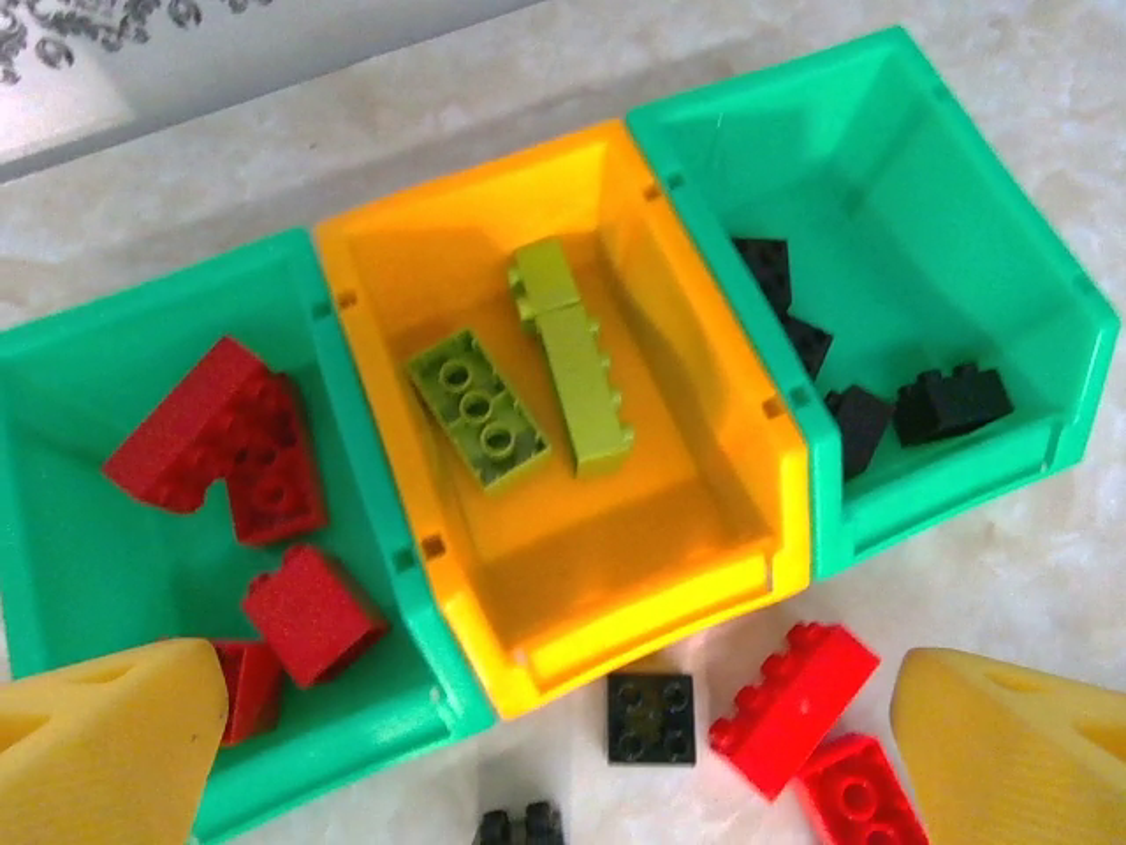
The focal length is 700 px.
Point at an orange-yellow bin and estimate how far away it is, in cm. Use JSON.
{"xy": [687, 511], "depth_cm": 28.6}
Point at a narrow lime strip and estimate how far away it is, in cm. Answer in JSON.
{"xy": [572, 361], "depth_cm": 27.2}
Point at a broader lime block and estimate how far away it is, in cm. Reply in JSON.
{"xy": [479, 405], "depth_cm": 28.3}
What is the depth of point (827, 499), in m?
0.228
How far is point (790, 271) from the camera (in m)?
0.298
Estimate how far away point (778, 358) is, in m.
0.224
